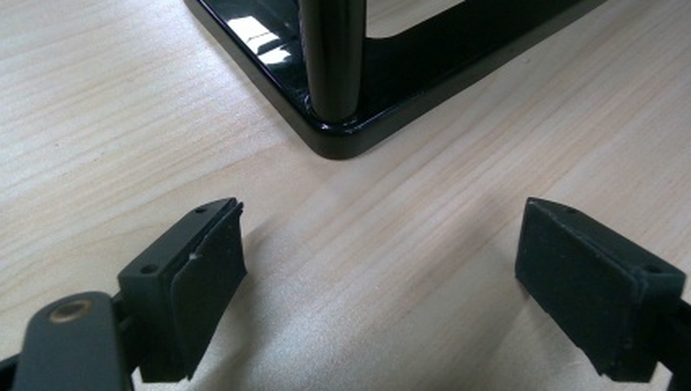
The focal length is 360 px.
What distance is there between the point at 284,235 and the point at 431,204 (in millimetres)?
47

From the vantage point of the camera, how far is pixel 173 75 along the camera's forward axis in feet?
0.457

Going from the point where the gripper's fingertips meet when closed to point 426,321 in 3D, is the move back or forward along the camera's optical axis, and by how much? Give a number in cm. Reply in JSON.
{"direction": "back", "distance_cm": 1.7}

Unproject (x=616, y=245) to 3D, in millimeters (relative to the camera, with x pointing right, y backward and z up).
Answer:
(51, -66, -9)

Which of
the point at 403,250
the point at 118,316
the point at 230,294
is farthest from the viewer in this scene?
the point at 403,250

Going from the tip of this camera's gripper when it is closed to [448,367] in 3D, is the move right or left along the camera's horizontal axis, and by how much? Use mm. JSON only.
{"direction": "right", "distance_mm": 17}

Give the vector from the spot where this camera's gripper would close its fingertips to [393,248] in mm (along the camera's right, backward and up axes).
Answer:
(5, 7, -8)

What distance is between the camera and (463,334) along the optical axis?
0.095 m

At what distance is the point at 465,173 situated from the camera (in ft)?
0.390

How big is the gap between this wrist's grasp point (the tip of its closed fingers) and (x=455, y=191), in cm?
2.8

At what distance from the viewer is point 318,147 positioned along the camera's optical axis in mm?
118

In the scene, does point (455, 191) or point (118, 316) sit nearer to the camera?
point (118, 316)

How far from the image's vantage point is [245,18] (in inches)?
5.41

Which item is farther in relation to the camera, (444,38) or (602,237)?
(444,38)

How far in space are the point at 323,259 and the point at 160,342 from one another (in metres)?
0.050

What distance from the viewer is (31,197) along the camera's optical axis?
11.3cm

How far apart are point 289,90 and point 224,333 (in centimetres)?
7.8

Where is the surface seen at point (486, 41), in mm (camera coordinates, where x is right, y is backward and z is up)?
(53, -132, 58)

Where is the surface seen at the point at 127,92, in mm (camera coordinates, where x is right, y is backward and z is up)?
(-84, -135, 40)

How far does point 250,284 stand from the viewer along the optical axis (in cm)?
10.1

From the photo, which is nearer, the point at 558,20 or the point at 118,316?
the point at 118,316

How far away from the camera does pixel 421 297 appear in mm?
100

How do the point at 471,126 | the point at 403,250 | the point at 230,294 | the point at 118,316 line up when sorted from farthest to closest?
the point at 471,126 > the point at 403,250 > the point at 230,294 > the point at 118,316

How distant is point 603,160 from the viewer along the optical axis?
0.399ft

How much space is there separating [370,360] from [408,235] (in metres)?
0.037

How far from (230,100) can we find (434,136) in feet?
0.252

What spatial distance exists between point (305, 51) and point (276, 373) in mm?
85
